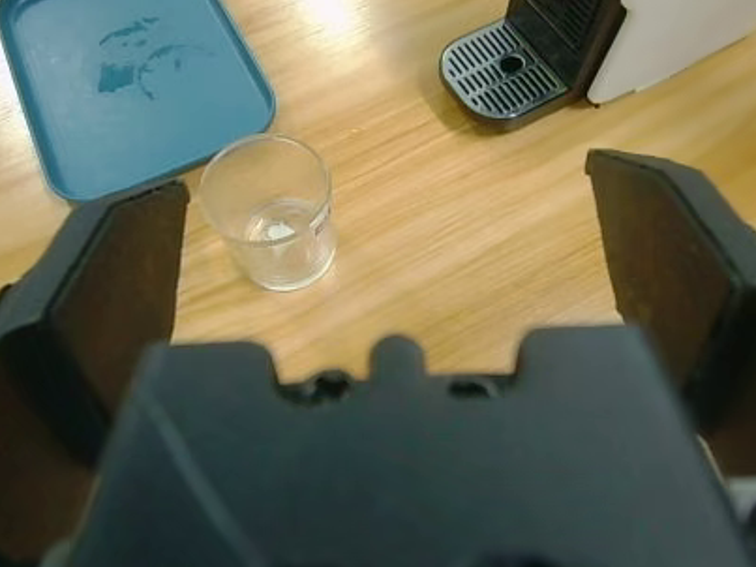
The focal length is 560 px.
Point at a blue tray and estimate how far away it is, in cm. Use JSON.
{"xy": [137, 76], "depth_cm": 44.3}
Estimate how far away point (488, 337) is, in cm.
35.6
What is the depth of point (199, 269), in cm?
37.5
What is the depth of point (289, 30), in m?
0.468
